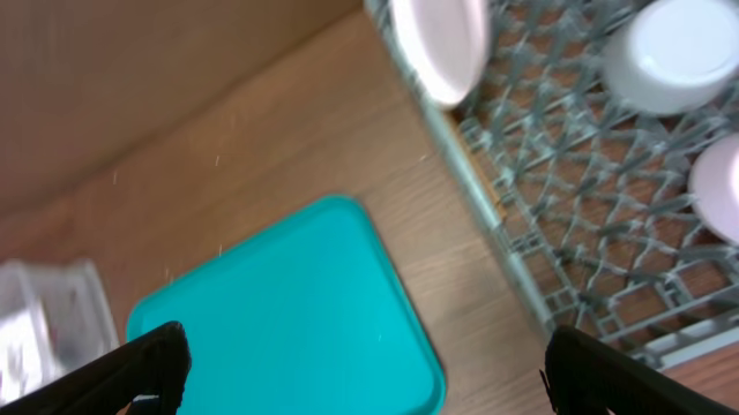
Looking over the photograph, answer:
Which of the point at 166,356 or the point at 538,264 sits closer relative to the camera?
the point at 166,356

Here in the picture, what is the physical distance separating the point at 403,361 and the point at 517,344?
0.137 metres

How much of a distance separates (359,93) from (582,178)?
31.0cm

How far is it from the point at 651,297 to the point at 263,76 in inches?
23.15

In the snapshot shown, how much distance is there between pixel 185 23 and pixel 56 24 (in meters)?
0.129

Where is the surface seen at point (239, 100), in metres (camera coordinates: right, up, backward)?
(-0.202, 0.167, -0.594)

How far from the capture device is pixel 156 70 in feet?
1.665

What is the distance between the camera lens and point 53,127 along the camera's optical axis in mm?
521

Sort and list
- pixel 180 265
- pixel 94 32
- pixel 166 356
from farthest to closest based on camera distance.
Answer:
1. pixel 180 265
2. pixel 94 32
3. pixel 166 356

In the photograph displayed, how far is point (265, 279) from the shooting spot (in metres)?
0.530

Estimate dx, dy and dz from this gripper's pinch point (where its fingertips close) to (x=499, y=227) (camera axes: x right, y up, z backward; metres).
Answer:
(0.129, 0.014, -0.267)

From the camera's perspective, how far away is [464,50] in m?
0.388

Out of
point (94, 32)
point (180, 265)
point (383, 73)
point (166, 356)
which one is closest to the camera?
point (166, 356)

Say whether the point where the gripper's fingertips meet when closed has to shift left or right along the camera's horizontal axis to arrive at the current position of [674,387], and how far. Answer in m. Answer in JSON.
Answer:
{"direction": "right", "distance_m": 0.052}

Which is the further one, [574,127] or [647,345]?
[574,127]

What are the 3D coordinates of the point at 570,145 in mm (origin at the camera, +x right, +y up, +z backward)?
(240, 71, -437)

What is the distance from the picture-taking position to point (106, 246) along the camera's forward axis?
2.036 ft

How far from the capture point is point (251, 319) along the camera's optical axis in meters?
0.526

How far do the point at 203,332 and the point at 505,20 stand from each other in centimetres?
59.8

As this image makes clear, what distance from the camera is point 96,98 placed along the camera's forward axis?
1.657ft

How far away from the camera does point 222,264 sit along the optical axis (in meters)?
0.549

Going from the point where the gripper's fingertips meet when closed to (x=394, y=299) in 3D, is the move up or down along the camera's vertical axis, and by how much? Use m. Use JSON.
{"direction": "down", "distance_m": 0.084}

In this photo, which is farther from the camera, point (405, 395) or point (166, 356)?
point (405, 395)

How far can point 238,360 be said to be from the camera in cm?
52.1

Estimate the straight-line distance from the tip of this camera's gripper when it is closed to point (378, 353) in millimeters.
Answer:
406

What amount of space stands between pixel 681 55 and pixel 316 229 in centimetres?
43.9

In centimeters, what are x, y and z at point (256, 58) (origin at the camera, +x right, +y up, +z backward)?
(-16.6, 22.4, -56.4)
